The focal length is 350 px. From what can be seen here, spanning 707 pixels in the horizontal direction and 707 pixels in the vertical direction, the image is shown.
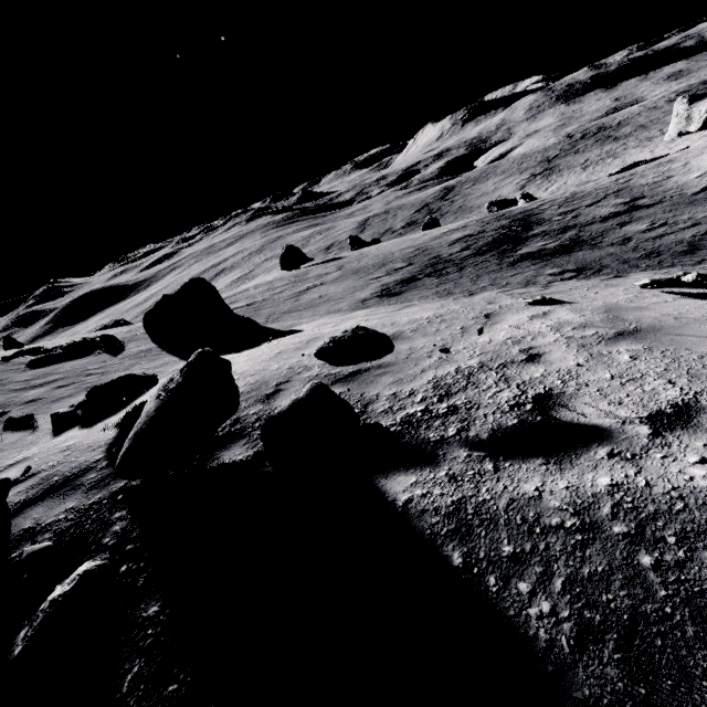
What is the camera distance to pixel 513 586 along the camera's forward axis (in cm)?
226

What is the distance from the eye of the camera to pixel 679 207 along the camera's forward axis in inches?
614

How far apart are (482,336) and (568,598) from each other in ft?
16.2

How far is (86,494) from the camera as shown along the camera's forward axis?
441 cm

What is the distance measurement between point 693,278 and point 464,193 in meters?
70.5

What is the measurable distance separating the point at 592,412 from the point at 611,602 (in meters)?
1.83

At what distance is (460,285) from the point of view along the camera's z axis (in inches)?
516

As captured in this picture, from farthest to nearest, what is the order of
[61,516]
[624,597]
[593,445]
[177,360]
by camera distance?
[177,360], [61,516], [593,445], [624,597]

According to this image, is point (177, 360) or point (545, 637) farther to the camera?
point (177, 360)

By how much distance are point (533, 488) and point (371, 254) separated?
22344 millimetres

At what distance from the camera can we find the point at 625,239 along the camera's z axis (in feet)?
45.5

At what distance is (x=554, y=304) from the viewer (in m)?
7.45

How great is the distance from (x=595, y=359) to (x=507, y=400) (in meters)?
1.46

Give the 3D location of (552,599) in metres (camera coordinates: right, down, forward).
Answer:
(1.21, 1.50, 2.15)

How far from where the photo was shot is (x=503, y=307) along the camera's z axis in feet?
26.5

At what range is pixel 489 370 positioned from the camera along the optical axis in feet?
16.4

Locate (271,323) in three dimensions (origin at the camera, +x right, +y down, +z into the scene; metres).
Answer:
(-3.22, -1.19, 13.84)

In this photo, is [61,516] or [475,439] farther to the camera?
[61,516]

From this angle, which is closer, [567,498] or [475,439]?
[567,498]

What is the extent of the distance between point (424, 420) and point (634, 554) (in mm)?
2180

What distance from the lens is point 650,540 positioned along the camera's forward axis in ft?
7.31

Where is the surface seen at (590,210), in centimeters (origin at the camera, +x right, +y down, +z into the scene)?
(1246, -752, 1859)

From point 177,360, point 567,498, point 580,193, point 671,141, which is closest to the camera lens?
point 567,498
